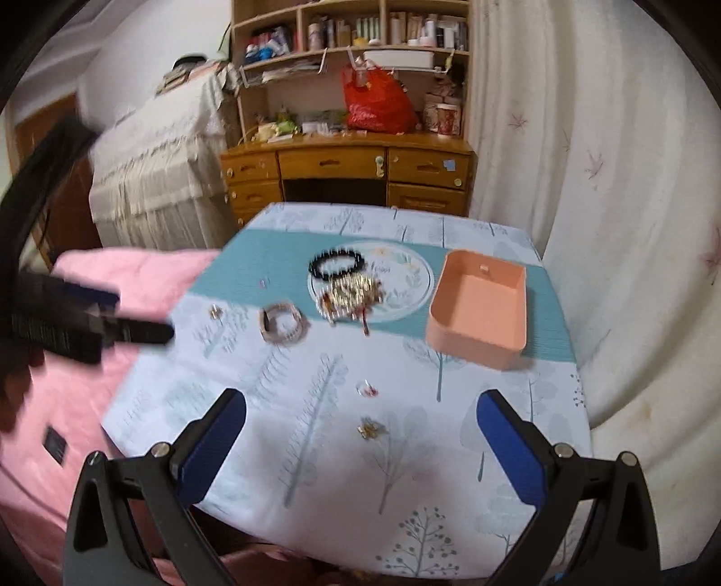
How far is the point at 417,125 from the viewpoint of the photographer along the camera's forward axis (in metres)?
1.178

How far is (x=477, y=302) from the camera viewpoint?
39.9cm

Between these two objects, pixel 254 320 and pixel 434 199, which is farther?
pixel 434 199

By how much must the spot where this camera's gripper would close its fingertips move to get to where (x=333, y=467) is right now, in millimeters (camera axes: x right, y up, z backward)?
(-30, -122, -116)

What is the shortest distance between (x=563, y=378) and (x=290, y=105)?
71.90 inches

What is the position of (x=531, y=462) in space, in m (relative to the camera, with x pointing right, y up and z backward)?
(0.053, -0.047, -0.064)

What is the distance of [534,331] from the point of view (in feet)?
1.167

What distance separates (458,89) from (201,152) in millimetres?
1369

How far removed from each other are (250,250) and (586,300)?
0.624m

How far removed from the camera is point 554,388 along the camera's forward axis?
0.287m

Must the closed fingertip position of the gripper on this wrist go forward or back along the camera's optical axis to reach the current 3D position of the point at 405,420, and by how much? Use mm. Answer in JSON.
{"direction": "forward", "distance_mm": 151}

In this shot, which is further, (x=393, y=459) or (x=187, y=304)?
(x=187, y=304)

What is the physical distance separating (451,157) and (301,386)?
3.374 ft

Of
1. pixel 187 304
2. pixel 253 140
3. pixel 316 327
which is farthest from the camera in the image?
pixel 253 140

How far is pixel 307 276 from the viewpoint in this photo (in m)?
0.458

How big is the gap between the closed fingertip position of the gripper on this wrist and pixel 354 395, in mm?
185

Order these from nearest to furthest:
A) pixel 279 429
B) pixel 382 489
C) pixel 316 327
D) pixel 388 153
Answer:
pixel 382 489
pixel 279 429
pixel 316 327
pixel 388 153

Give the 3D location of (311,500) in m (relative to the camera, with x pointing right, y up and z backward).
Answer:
(-0.050, -0.185, -0.220)

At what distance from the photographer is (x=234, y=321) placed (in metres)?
0.392

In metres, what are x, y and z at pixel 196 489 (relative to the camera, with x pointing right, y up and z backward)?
(-0.051, -0.055, -0.060)

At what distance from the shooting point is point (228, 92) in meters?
1.007

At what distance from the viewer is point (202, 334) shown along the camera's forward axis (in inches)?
14.77

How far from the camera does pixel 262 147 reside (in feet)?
3.461

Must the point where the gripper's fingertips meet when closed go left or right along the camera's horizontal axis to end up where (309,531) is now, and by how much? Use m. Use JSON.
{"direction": "left", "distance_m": 0.051}

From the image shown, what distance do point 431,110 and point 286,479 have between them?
5.065 feet

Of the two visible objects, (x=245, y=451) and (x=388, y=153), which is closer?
(x=245, y=451)

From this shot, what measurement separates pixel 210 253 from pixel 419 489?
0.835 meters
